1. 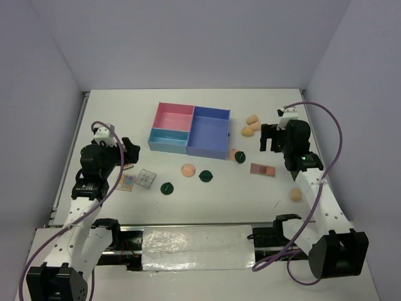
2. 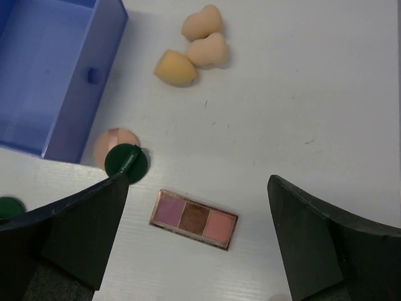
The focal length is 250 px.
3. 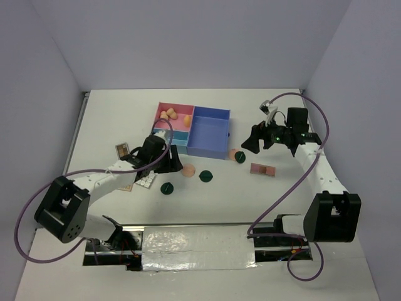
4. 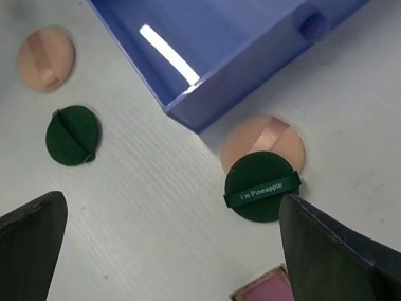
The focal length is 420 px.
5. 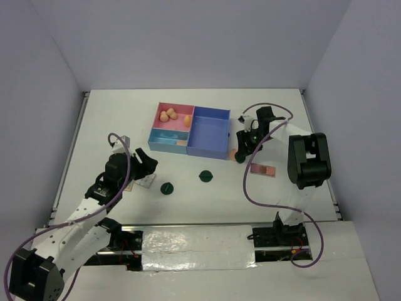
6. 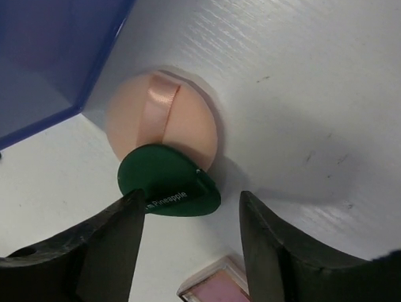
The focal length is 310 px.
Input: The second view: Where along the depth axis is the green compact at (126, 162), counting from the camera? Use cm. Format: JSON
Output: {"value_cm": 30.2}
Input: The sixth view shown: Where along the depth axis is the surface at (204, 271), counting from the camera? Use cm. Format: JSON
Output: {"value_cm": 18.5}
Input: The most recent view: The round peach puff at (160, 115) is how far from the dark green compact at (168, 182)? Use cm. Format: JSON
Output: {"value_cm": 3.0}
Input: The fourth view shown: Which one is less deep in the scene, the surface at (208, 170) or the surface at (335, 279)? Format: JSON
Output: {"value": "surface at (335, 279)"}
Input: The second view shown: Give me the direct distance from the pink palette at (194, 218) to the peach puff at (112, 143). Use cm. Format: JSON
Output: {"value_cm": 14.2}
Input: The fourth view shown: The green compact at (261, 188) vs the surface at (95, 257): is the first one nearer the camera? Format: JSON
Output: {"value": true}
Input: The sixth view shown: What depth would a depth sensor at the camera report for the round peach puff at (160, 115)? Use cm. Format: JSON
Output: {"value_cm": 14.0}
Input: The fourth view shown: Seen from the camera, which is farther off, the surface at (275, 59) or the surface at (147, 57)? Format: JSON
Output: {"value": "surface at (147, 57)"}
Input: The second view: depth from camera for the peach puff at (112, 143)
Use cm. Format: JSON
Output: {"value_cm": 31.6}
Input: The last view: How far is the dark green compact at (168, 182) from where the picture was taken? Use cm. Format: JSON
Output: {"value_cm": 14.1}
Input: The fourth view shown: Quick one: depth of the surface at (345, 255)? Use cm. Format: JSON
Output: {"value_cm": 8.9}
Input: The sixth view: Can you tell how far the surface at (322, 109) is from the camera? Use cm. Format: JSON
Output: {"value_cm": 12.3}
